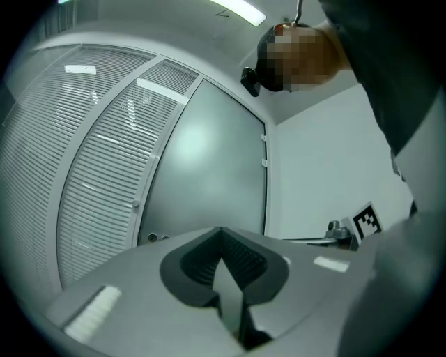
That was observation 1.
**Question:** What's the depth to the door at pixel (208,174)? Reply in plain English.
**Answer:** Looks like 571 millimetres.

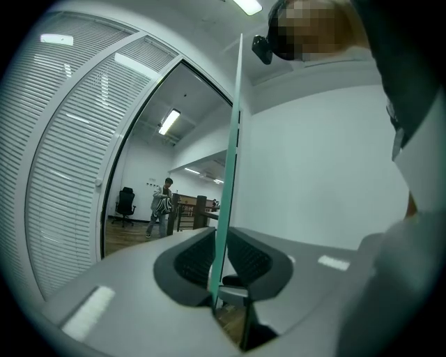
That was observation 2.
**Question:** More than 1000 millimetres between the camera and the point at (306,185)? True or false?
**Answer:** false

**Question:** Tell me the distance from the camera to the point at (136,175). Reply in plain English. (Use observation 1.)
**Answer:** The point at (136,175) sits about 379 millimetres away.

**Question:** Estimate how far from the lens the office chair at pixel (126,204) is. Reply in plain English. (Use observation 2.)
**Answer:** Somewhere near 2032 millimetres.

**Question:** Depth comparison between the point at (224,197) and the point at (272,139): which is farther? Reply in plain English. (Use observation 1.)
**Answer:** The point at (272,139) is more distant.

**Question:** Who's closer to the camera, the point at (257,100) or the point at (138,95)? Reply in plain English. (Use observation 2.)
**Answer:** The point at (138,95) is nearer the lens.

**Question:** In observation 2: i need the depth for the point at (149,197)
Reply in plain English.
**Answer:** Approximately 2822 millimetres.

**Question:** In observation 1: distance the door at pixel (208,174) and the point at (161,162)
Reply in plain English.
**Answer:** I get 248 millimetres.

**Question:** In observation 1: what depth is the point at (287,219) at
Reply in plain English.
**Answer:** About 748 millimetres from the camera.

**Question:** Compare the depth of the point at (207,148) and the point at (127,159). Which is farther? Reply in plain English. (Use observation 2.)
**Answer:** The point at (127,159) sits farther back.

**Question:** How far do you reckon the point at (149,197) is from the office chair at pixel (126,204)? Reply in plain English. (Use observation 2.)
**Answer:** About 800 millimetres, straight-line.

